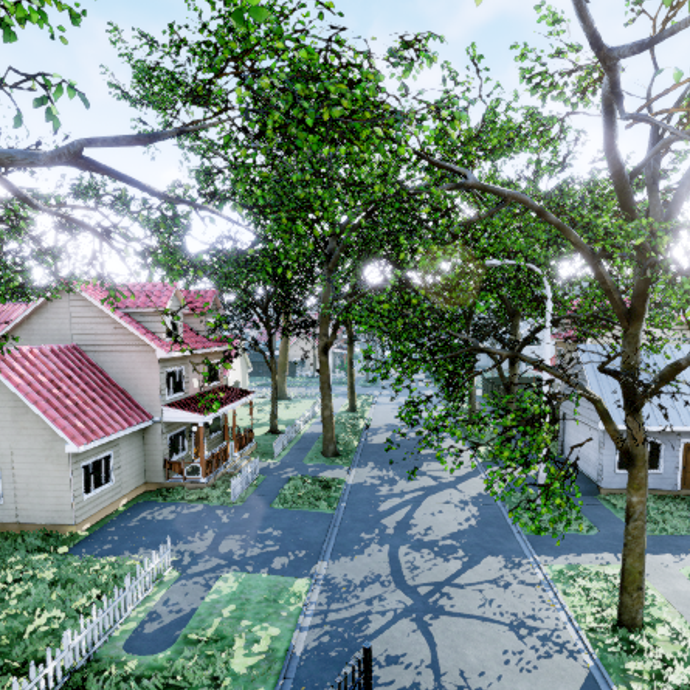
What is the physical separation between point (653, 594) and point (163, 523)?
53.9 ft

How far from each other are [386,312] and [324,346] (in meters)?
12.8

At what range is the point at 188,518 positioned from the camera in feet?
62.5

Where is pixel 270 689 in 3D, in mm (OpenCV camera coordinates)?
(-1595, 7359, 10106)

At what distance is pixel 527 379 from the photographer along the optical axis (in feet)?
174

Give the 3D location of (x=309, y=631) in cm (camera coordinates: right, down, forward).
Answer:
(-91, 729, 1210)

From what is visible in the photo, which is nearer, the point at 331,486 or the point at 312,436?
the point at 331,486

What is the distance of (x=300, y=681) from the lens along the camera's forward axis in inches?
407

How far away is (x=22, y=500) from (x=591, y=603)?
19065 millimetres

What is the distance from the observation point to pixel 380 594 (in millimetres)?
13756

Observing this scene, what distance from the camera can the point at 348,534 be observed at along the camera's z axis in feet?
58.9

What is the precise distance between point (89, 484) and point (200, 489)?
5032 mm

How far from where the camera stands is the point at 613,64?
625 cm

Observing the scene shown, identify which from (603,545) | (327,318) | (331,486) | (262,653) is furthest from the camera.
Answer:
(327,318)

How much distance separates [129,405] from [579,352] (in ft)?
68.8

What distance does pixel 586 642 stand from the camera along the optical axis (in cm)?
1145

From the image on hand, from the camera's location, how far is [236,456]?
26.7 meters

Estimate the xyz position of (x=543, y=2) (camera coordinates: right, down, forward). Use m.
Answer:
(3.59, -6.16, 9.39)

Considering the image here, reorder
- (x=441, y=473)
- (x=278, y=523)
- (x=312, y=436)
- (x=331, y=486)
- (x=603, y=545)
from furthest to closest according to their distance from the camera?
(x=312, y=436), (x=441, y=473), (x=331, y=486), (x=278, y=523), (x=603, y=545)

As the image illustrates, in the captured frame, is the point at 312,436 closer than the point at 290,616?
No

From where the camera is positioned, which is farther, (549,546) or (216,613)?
(549,546)

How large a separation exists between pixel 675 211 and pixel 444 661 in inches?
432

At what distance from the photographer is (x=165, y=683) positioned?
1018 cm
